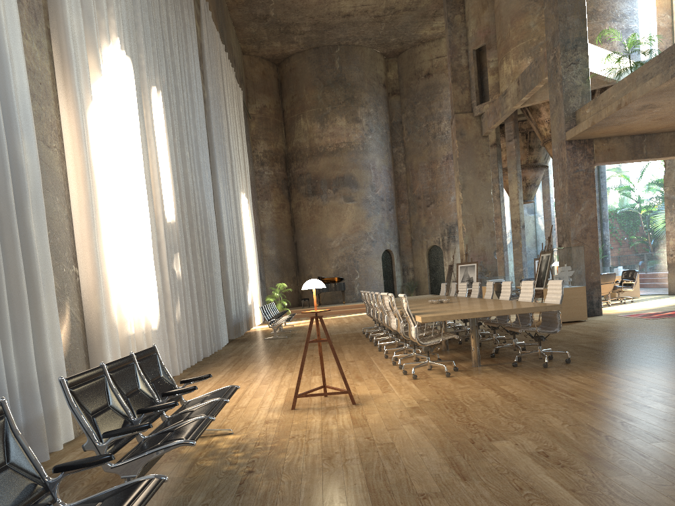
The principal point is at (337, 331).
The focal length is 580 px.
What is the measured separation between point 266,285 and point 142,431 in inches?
913

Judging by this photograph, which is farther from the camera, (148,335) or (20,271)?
(148,335)

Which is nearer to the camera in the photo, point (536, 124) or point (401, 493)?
point (401, 493)

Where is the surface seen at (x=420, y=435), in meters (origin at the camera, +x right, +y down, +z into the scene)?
(0.64, 0.80, 4.45)

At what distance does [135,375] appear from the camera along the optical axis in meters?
4.27

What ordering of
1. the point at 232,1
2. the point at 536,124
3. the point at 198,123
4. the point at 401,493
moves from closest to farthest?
the point at 401,493 < the point at 198,123 < the point at 536,124 < the point at 232,1

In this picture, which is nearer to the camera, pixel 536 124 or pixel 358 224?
pixel 536 124

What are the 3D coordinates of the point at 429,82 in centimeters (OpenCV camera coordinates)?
(410, -1109, 2583)

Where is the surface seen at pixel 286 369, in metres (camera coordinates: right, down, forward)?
(-0.77, 0.58, 8.71)

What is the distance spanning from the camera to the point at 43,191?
5.22m

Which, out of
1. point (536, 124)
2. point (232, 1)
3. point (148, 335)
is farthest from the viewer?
point (232, 1)

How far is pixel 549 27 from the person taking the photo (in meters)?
12.8

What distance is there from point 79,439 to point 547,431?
4064 mm

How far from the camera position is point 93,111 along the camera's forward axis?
607 centimetres

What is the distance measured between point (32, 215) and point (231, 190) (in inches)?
474

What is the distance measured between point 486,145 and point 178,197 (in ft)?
42.3

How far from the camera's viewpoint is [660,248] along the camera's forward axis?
36389mm

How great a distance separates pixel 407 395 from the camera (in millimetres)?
5994

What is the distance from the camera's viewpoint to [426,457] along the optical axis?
12.7 feet

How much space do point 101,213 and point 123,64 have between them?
2.58 meters

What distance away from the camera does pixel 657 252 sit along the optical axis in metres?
33.1

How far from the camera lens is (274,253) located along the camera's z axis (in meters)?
26.3

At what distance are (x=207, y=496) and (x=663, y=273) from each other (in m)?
35.8
